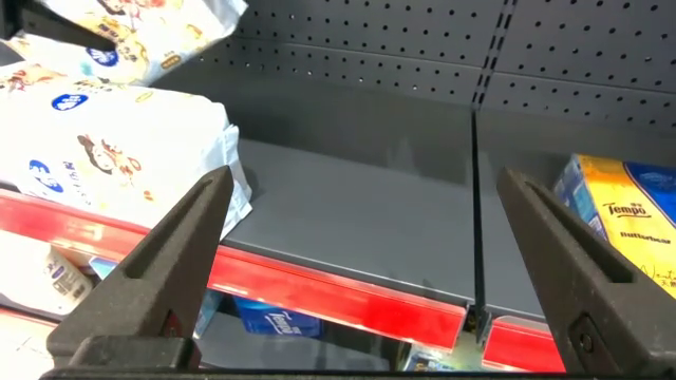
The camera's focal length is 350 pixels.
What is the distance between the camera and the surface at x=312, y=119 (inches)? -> 17.2 inches
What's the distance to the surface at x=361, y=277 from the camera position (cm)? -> 28.9 centimeters
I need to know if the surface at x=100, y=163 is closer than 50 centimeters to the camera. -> yes
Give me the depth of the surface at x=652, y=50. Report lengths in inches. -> 15.4 inches
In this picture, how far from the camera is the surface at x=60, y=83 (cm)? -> 27.1 centimeters
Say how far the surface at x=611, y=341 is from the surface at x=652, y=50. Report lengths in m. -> 0.483 meters
